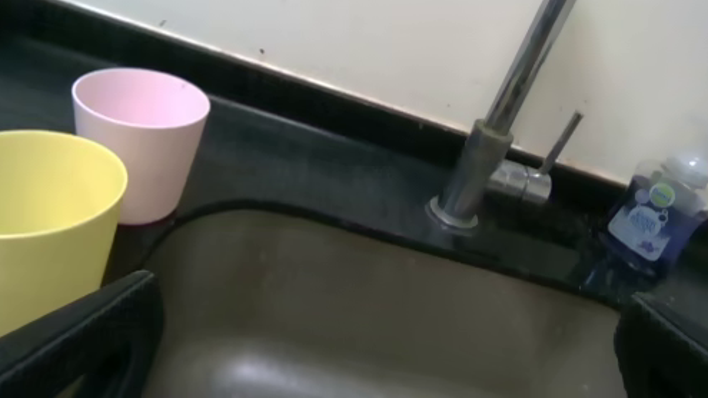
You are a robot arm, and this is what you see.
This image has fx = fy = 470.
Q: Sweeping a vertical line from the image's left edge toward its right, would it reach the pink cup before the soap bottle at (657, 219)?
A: Yes
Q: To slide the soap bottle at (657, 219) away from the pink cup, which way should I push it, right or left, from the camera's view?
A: Right
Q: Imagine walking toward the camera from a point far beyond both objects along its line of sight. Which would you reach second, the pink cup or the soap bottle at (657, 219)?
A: The pink cup
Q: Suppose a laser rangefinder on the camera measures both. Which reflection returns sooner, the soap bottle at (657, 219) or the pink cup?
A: The pink cup
